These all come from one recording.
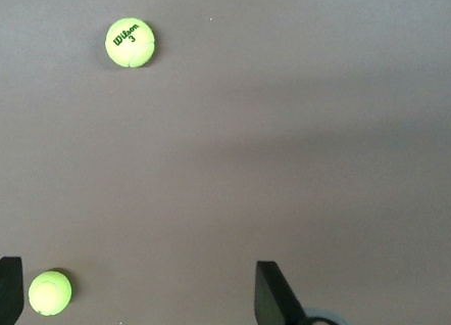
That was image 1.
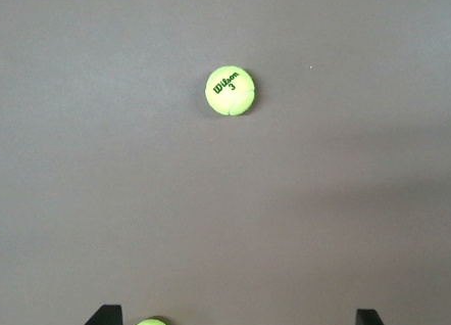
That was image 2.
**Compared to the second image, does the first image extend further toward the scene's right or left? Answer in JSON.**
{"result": "right"}

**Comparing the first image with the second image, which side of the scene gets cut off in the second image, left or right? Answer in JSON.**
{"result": "right"}

